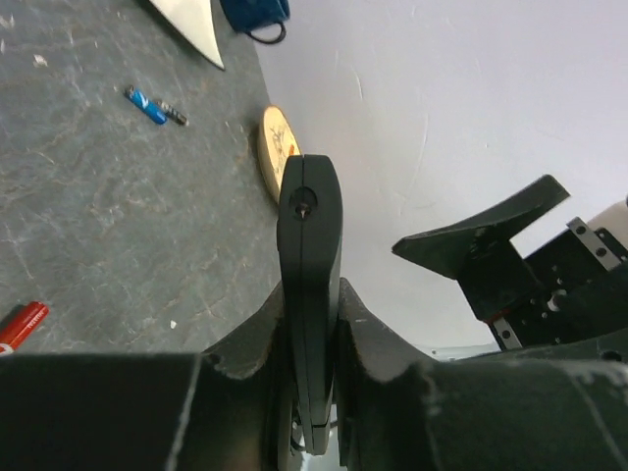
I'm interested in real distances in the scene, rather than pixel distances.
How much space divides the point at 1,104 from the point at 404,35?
2.120ft

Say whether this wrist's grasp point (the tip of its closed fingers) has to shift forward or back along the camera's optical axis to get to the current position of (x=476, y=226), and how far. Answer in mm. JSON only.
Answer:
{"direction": "forward", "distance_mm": 109}

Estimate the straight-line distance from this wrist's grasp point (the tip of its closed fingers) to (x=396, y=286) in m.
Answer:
0.680

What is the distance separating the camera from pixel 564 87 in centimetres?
66.6

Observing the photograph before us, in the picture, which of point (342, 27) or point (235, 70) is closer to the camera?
point (235, 70)

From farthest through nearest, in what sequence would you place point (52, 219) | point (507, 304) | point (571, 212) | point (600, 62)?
point (571, 212), point (600, 62), point (507, 304), point (52, 219)

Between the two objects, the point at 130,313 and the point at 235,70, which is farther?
the point at 235,70

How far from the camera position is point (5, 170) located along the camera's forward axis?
204 millimetres

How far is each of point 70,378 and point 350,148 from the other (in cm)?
74.3

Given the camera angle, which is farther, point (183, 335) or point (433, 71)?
point (433, 71)

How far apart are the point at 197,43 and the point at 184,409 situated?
1.537 ft

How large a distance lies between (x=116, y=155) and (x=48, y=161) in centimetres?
6.0

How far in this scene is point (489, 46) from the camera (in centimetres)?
67.0

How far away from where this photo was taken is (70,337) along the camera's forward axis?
219mm

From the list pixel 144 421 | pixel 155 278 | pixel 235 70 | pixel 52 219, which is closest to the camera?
pixel 144 421

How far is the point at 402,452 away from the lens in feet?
0.146

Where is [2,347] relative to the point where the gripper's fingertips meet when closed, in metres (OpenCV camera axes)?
(-0.144, 0.032, 0.026)

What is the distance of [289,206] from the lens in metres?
0.082

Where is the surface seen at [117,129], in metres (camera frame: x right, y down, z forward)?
(-0.157, -0.083, 0.295)

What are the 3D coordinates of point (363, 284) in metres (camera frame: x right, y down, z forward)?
(0.091, 0.101, 0.813)

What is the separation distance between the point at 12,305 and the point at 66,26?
0.198m

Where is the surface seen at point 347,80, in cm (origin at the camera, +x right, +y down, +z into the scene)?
(5.2, -29.1, 71.9)

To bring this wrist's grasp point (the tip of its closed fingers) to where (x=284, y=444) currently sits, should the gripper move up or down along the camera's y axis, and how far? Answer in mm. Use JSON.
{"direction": "down", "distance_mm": 32}

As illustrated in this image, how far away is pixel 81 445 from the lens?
29mm

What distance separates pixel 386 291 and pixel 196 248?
52.3 cm

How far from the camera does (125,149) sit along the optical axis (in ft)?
0.979

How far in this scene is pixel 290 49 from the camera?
71.9 cm
